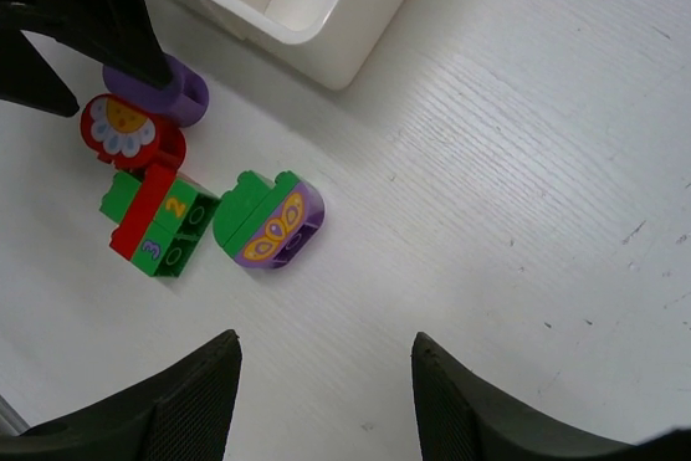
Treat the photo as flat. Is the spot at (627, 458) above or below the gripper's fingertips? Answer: The spot at (627, 458) appears below the gripper's fingertips in the photo.
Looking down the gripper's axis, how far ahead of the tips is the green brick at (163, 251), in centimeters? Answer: The green brick at (163, 251): 13.2 centimeters.
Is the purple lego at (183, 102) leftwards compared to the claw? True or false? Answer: True.
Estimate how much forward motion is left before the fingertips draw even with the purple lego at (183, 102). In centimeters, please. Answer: Something like 20.9 centimeters.
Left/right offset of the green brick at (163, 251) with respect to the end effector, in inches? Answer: Roughly 4.3 inches to the left for the green brick at (163, 251).
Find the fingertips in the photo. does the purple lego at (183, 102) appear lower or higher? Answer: The purple lego at (183, 102) is higher in the photo.
